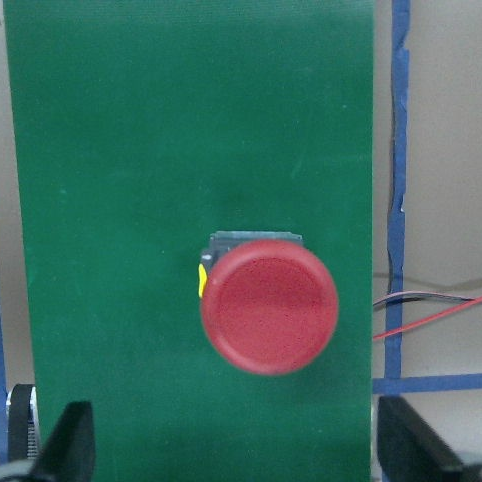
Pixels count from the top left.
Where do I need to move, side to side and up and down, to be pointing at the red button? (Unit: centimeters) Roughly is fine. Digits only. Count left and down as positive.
-1, -4
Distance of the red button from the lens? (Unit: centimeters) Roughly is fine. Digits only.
14
